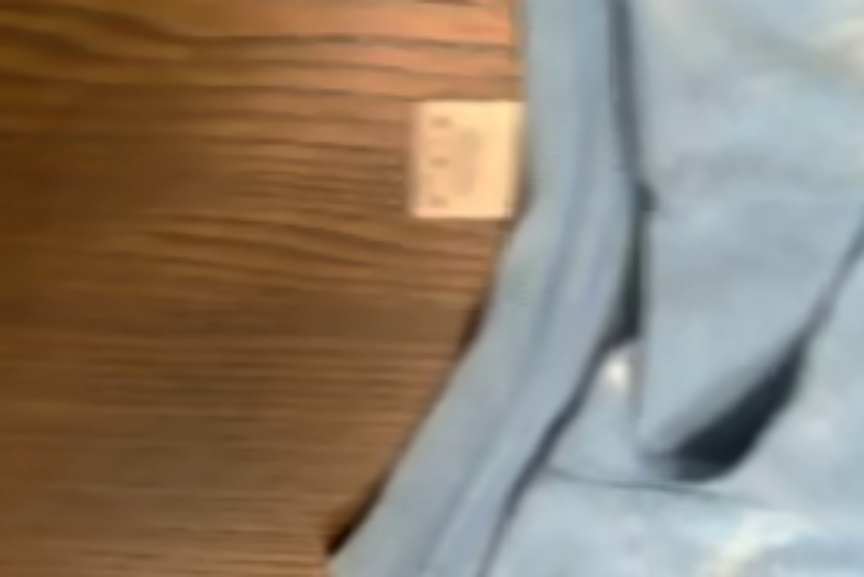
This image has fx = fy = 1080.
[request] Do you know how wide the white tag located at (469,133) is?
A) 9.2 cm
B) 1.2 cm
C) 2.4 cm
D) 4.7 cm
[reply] C)
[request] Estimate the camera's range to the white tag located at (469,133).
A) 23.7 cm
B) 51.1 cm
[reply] A)
